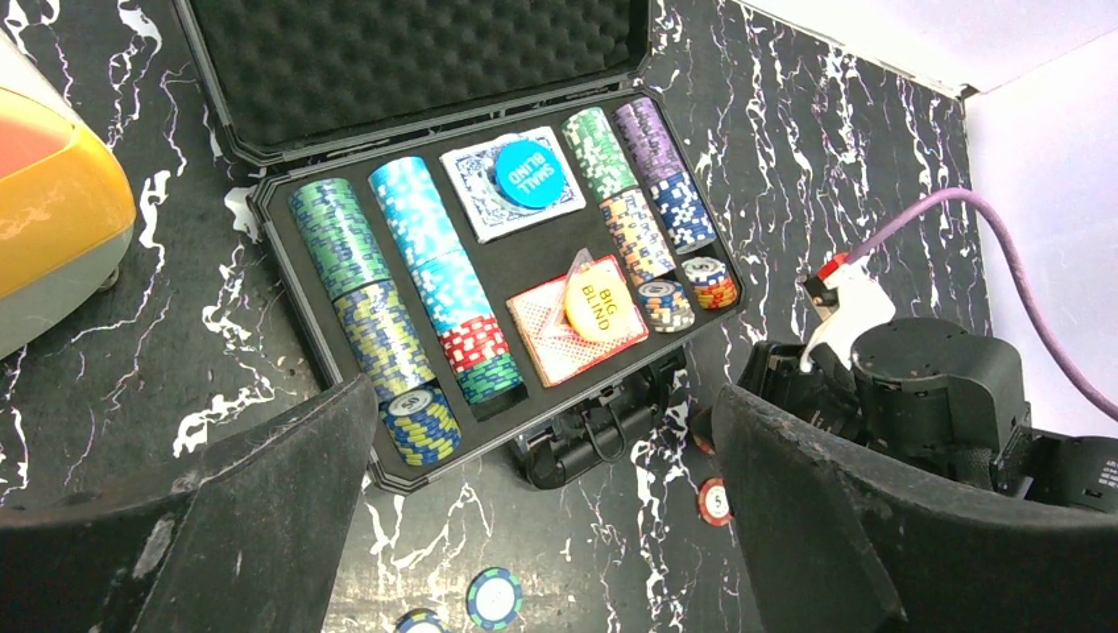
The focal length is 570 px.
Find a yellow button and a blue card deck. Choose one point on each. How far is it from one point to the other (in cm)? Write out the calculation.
Yellow button: at (595, 300), depth ≈ 38.8 cm
Blue card deck: at (480, 210), depth ≈ 38.5 cm
Gap in the image plane ≈ 9.8 cm
Depth gap = 38.8 - 38.5 = 0.3 cm
Distance = √(gap in the image plane² + depth gap²) = √(9.8² + 0.3²) = 9.8 cm
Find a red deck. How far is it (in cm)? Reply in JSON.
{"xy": [554, 347], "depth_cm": 38.5}
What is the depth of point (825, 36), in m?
0.687
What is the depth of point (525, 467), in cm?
40.1
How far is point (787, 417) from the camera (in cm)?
11.3
